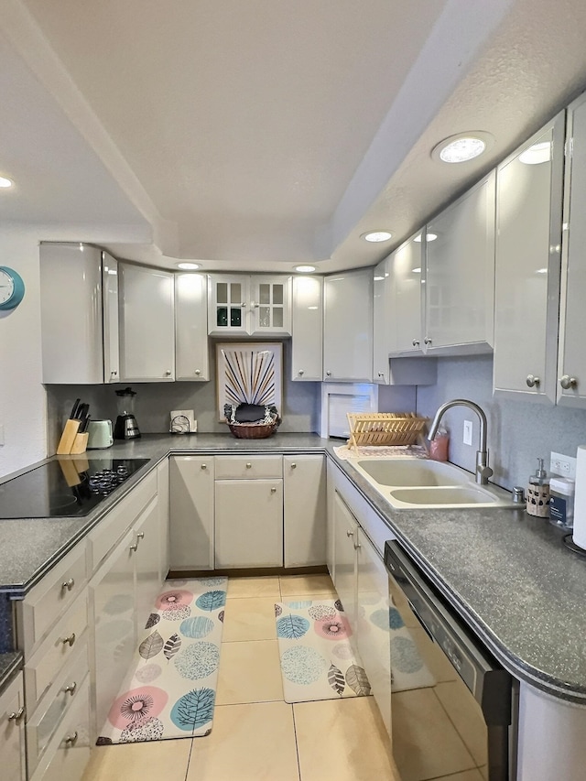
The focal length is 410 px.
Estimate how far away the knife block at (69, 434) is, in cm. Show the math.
Endpoints: (74, 418), (62, 454)
Physical size: about 22.7 cm
Apparent size = sqrt((74 - 62)^2 + (454 - 418)^2) = 38 px
Depth = focal length * physical size / apparent size = 410 * 22.7 / 38 = 244.9 cm
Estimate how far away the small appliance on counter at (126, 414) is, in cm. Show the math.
Endpoints: (122, 389), (128, 440)
Physical size: about 38.5 cm
Apparent size = sqrt((128 - 122)^2 + (440 - 389)^2) = 51 px
Depth = focal length * physical size / apparent size = 410 * 38.5 / 51 = 309.5 cm
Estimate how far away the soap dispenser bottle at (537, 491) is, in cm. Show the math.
Endpoints: (539, 458), (539, 517)
Physical size: about 20.5 cm
Apparent size = 517 - 458 = 59 px
Depth = focal length * physical size / apparent size = 410 * 20.5 / 59 = 142.5 cm
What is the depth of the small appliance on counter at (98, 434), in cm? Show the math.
Endpoints: (99, 420), (99, 449)
Physical size: about 19.5 cm
Apparent size = 449 - 420 = 29 px
Depth = focal length * physical size / apparent size = 410 * 19.5 / 29 = 275.7 cm
